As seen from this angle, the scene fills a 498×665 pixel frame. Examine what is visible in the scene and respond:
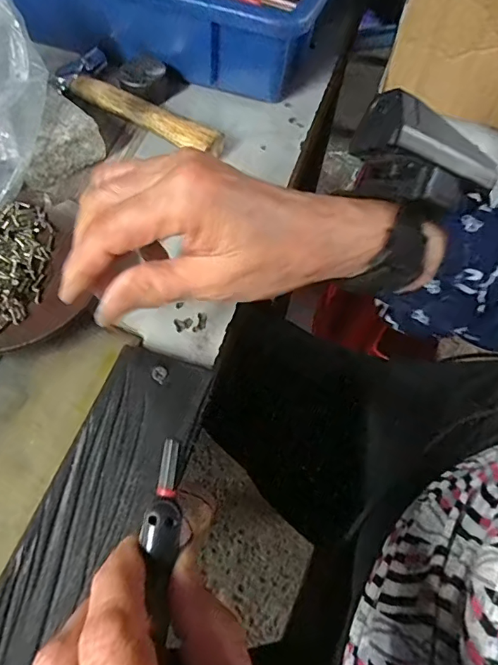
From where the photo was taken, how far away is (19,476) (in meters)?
0.227

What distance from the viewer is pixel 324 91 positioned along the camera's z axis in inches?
15.32

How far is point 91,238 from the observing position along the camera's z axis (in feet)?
0.647

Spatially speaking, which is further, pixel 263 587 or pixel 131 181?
pixel 263 587

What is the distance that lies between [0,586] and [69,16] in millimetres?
402

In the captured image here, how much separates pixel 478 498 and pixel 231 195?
23.0 centimetres

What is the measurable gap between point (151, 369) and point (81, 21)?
0.314 meters

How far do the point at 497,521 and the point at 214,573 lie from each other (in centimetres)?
63.5

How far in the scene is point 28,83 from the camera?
1.008 ft

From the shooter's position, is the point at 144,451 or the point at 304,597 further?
the point at 304,597

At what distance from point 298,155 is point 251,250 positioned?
0.176m

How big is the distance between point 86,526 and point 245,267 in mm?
129

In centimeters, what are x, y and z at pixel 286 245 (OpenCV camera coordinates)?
(1.5, -3.7, 20.7)

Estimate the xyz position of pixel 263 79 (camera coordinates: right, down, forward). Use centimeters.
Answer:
(1.0, -19.7, 37.1)

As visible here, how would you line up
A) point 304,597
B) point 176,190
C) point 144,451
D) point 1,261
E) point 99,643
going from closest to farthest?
point 99,643
point 176,190
point 144,451
point 1,261
point 304,597

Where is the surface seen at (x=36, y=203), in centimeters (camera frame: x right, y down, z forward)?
(-13.6, -8.2, 29.6)

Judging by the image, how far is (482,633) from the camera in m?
0.235

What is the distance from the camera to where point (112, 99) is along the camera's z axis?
345mm

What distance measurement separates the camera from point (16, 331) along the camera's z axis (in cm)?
25.1

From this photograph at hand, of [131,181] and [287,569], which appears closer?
[131,181]

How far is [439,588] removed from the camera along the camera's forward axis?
0.911 feet

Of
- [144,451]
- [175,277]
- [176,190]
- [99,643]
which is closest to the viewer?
[99,643]

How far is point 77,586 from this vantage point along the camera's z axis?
0.200 m
